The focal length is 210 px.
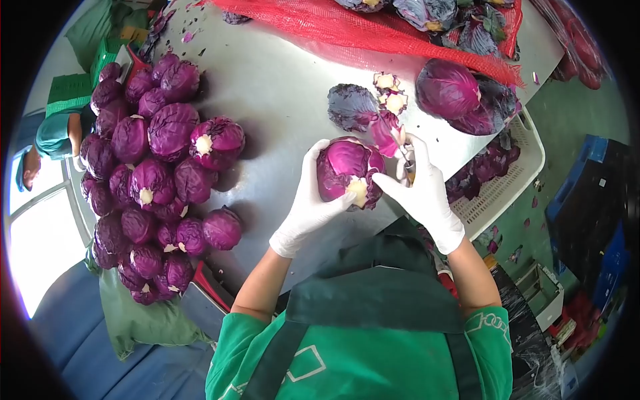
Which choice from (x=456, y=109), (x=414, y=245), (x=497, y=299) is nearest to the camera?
(x=497, y=299)

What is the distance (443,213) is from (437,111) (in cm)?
19.8

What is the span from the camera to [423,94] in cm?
31.0

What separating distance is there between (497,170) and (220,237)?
997 millimetres

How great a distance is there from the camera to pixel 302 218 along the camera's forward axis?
297mm

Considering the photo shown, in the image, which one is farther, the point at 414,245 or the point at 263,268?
the point at 414,245

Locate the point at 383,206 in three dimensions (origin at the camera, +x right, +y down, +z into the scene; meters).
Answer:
(0.118, 0.009, 0.410)

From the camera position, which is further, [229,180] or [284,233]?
[229,180]

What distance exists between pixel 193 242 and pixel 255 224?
0.176 meters

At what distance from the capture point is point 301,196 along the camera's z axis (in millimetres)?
307

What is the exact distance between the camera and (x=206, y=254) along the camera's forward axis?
52.8cm

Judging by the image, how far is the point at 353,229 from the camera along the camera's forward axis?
17.20 inches

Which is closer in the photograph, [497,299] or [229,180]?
[497,299]

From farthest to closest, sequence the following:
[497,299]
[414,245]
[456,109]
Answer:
1. [414,245]
2. [456,109]
3. [497,299]

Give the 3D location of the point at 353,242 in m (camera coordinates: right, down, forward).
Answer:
(0.061, 0.089, 0.443)

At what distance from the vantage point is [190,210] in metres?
0.495

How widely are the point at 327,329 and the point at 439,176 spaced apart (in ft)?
0.790

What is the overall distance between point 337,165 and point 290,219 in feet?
0.350

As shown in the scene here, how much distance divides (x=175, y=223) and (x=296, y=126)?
409mm

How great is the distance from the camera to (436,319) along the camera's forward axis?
0.191m

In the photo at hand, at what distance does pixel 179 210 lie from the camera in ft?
1.387

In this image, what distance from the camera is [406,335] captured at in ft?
0.572

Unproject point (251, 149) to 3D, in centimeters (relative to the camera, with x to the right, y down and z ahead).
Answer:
(-16.2, -11.7, 42.3)
